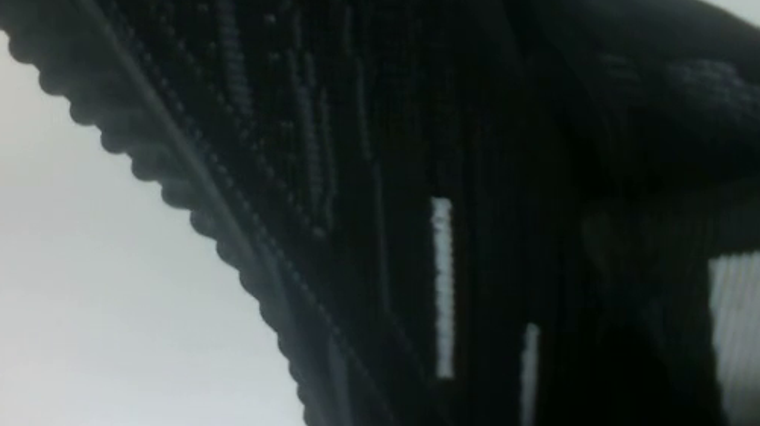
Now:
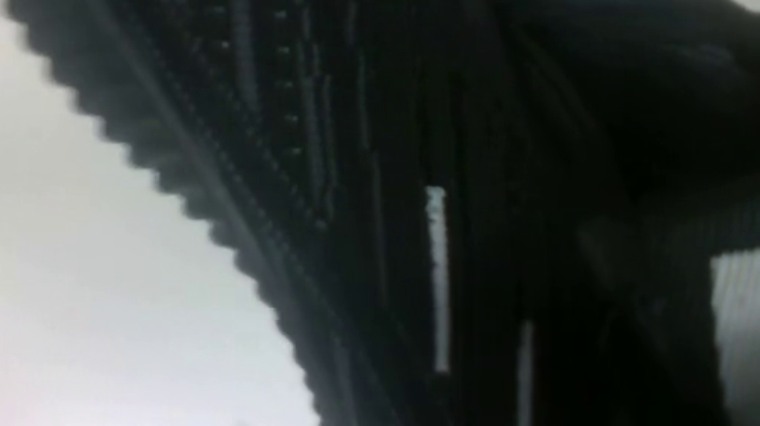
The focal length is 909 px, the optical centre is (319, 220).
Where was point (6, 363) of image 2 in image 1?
[0, 410]
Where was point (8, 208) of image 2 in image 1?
[28, 257]
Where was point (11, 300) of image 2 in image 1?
[15, 348]
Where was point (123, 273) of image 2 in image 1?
[129, 338]
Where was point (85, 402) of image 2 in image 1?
out of view
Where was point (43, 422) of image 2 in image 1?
out of view
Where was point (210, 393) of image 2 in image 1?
out of view
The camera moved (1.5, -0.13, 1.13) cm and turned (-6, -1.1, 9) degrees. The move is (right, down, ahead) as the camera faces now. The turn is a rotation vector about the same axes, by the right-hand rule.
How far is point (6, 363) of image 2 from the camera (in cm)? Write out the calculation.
Same point in image 1: (0, 410)
Lens distortion: small
Without the rotation = (0, 410) rotated by (6, 1.1, -9) degrees = (51, 357)
Shift in x = 51 - 6 = 45 px
Pixels from centre = 51 - 319 = -268 px
Depth = (focal length * move right - pixels from centre * move ahead) / shift = (909 * 1.5 - (-268) * 1.13) / 45 = (1363.5 - (-302.84)) / 45 = 1666.34 / 45 = 37.0 cm
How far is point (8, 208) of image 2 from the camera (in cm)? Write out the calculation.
Same point in image 1: (28, 257)
Lens distortion: small
Without the rotation = (28, 257) rotated by (6, 1.1, -9) degrees = (49, 206)
Shift in x = 49 - 8 = 41 px
Pixels from centre = 49 - 319 = -270 px
Depth = (focal length * move right - pixels from centre * move ahead) / shift = (909 * 1.5 - (-270) * 1.13) / 41 = (1363.5 - (-305.1)) / 41 = 1668.6 / 41 = 40.7 cm
